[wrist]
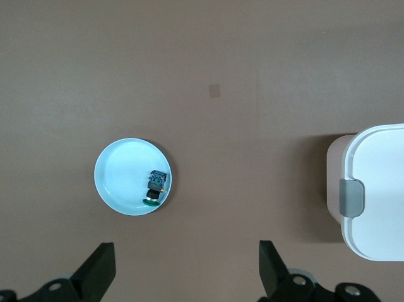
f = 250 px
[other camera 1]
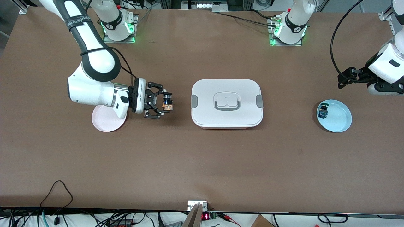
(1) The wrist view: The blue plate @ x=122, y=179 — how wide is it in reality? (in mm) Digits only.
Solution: 185
